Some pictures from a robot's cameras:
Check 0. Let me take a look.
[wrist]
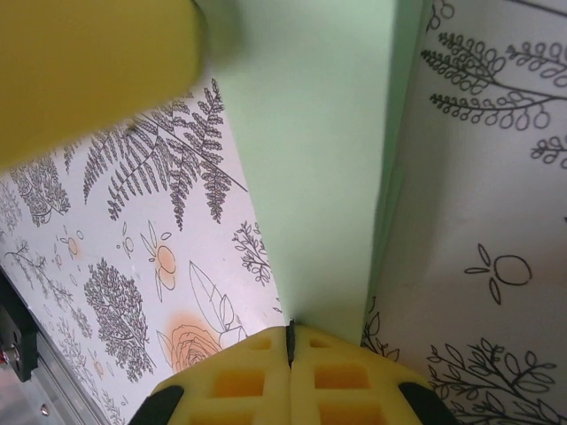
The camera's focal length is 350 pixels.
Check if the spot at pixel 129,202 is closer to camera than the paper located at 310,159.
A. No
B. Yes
A
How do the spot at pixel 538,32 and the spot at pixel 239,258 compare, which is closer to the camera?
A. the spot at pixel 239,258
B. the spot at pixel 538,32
B
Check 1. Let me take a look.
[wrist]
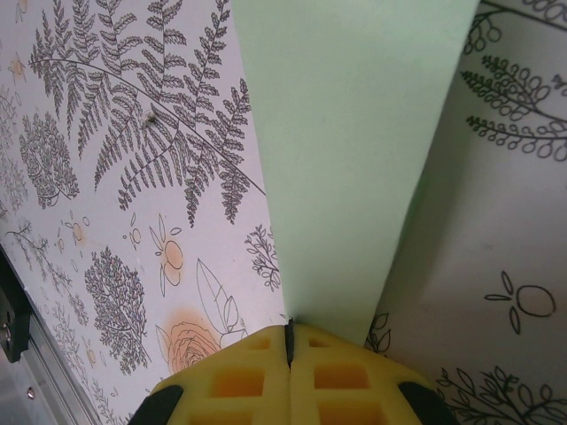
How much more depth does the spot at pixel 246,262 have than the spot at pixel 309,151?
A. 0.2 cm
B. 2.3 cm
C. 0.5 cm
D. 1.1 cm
B
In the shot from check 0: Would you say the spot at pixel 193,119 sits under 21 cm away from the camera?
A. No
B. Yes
B
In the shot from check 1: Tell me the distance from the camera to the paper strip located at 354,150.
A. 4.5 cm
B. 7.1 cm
B
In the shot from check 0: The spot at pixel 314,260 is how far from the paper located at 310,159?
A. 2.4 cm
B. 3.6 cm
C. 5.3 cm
A
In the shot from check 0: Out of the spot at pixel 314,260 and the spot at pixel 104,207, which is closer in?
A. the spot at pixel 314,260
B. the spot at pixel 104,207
A
